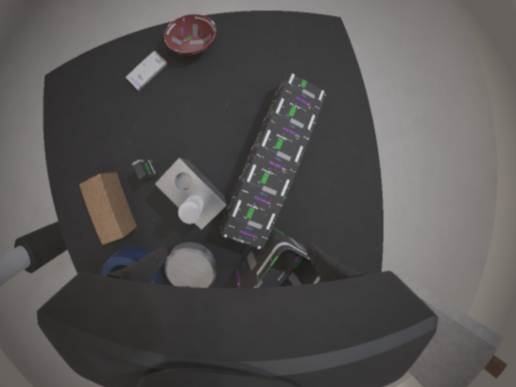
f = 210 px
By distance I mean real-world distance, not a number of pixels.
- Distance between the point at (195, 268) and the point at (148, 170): 16.6 cm
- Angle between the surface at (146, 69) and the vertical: 90 deg
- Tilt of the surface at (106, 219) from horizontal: 0 deg
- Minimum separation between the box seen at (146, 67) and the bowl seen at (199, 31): 2.5 cm
